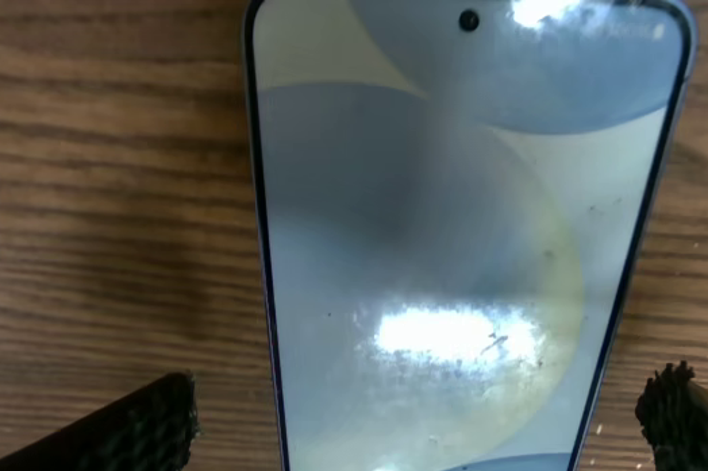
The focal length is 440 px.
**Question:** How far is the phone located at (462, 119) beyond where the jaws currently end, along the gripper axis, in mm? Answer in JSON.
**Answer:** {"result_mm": 11}

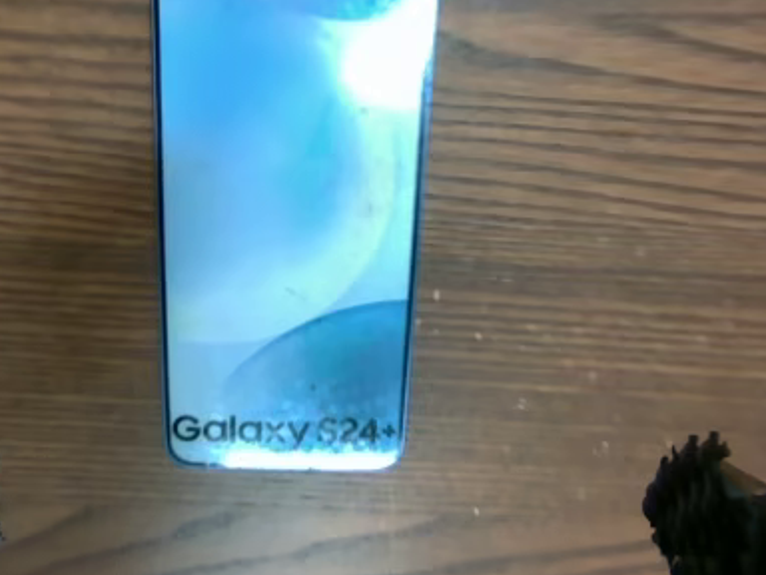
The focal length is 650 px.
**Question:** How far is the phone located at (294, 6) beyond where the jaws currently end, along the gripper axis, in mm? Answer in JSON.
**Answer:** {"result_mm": 112}

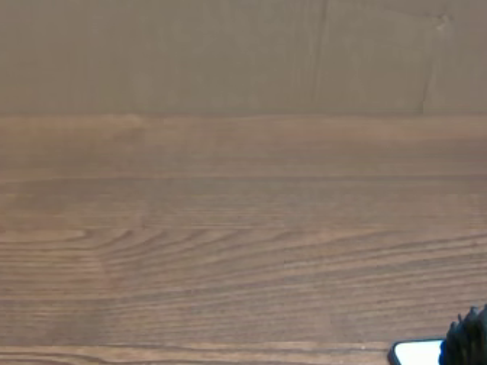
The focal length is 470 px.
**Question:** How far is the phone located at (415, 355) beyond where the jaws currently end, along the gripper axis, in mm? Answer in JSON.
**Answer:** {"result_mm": 136}

